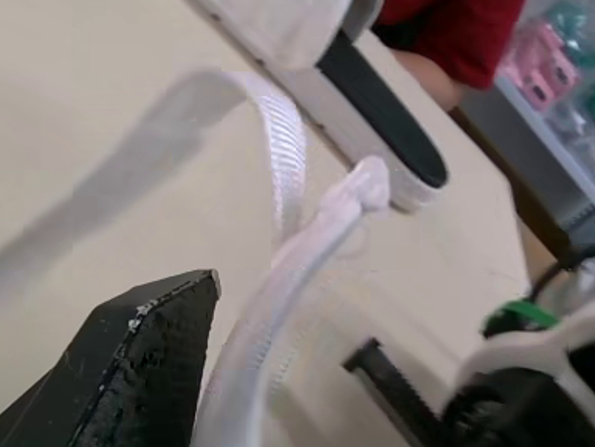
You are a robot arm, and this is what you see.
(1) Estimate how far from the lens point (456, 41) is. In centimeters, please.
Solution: around 83.0 centimeters
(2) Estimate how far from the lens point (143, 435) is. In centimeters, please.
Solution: around 7.1 centimeters
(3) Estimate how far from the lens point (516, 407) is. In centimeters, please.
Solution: around 17.1 centimeters
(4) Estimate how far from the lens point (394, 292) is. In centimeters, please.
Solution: around 31.6 centimeters
